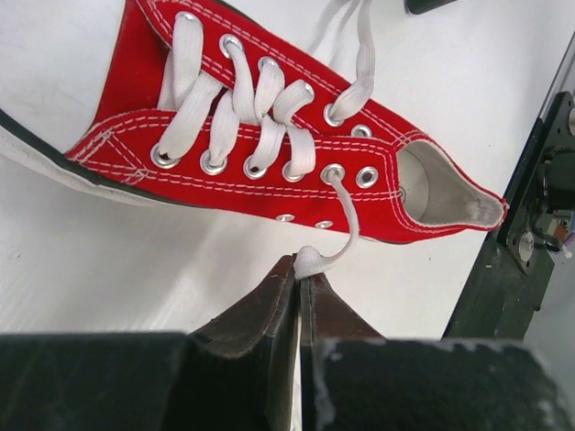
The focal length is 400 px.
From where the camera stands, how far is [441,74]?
0.291 m

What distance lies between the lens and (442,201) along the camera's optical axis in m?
0.224

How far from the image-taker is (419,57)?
0.901 ft

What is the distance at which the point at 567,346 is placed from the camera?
18.62 inches

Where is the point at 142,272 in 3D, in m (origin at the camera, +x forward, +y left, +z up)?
(0.178, 0.063, -0.025)

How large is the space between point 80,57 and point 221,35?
0.157 ft

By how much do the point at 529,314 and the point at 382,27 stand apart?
0.328 m

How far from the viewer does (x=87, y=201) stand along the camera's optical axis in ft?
0.539

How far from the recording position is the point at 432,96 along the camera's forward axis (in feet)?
0.936

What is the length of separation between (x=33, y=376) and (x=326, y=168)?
0.131 m

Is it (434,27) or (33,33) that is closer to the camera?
(33,33)

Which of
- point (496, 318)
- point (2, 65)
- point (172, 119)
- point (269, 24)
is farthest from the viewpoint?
point (496, 318)

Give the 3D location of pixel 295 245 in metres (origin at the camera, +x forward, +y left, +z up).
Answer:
(0.224, -0.005, -0.017)

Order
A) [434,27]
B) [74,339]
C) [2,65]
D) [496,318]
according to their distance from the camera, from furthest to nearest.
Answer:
[496,318] > [434,27] > [2,65] > [74,339]

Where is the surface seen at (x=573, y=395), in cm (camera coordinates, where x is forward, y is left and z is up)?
(49.7, -38.1, -24.1)

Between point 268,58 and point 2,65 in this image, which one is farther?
point 268,58

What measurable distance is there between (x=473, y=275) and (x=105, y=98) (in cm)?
31.4

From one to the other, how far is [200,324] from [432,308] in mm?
190

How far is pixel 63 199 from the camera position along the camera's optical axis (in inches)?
6.29

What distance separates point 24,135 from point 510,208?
37.3 cm

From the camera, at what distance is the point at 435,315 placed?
1.003 feet

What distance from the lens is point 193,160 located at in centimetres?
14.0

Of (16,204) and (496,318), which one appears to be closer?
(16,204)
